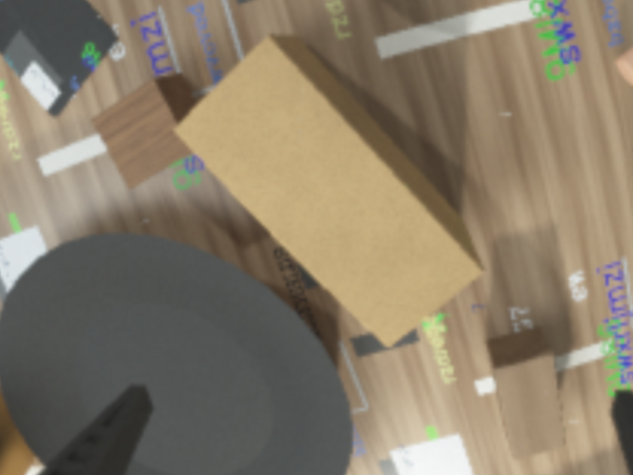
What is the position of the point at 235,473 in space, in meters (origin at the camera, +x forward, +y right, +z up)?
(0.323, -0.051, -0.138)

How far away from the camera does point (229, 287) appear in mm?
268

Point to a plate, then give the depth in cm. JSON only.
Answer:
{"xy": [205, 372], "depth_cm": 30.1}

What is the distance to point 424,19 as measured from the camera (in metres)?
0.235

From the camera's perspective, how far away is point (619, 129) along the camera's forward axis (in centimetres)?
24.0

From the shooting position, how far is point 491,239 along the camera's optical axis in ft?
0.868

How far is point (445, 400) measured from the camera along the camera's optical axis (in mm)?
297

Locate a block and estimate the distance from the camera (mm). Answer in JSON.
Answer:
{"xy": [147, 129], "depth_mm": 230}

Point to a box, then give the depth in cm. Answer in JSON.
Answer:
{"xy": [333, 187], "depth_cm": 20.0}

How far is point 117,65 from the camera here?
25.7cm

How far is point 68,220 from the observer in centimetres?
28.6

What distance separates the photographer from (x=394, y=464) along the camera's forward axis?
1.033 ft
